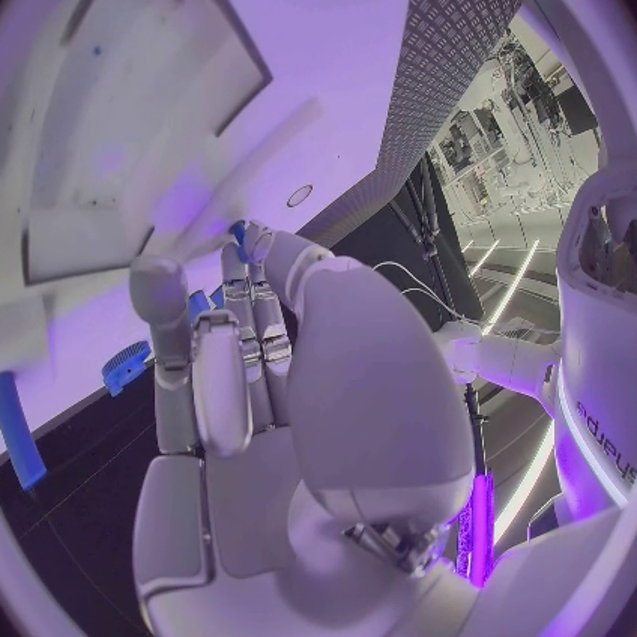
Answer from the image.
- depth from camera for the spot at 400,110
(in centimeters) Tell me briefly.
- 11.8 cm, roughly.
- Which one is closer to the lens, the spot at 332,141 or the spot at 473,188, in this image? Answer in a sentence.
- The closer one is the spot at 332,141.
- i need the depth for the spot at 376,169
(in centimeters) Tell me briefly.
- 21.6 cm, roughly.
- Which is farther out, the spot at 325,238 or the spot at 382,120? Answer in a sentence.
- My answer is the spot at 325,238.
- More than 60 cm between the camera and the spot at 443,244?
- yes
